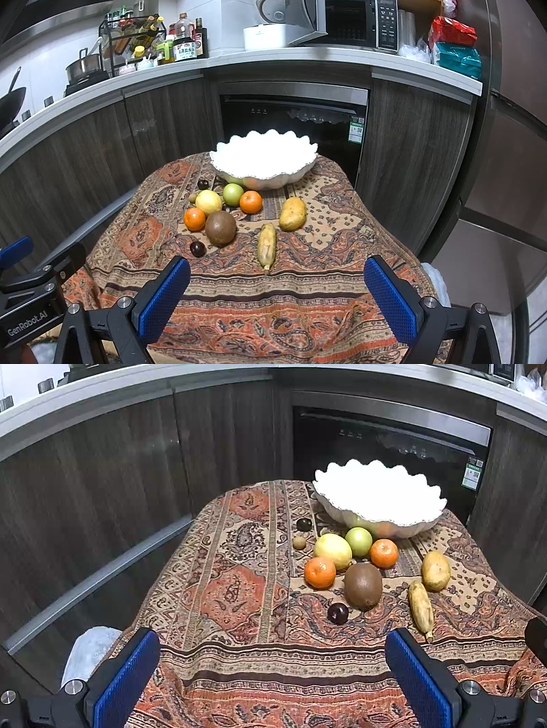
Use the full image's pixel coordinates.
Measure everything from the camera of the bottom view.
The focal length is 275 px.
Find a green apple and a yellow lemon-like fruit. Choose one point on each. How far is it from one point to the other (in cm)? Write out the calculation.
Green apple: pixel (358, 541), depth ~ 43.8 cm
Yellow lemon-like fruit: pixel (333, 551), depth ~ 40.8 cm
Gap across the image ~ 5.3 cm
Depth gap = 43.8 - 40.8 = 3.0 cm
Distance = sqrt(gap across the image**2 + depth gap**2) = sqrt(5.3**2 + 3.0**2) = 6.1 cm
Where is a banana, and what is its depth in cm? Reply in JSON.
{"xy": [420, 605], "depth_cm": 33.0}
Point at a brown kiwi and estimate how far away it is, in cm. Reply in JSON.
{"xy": [363, 584], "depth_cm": 34.8}
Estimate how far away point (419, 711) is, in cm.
7.4
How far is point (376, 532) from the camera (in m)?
0.451
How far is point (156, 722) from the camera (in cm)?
19.4
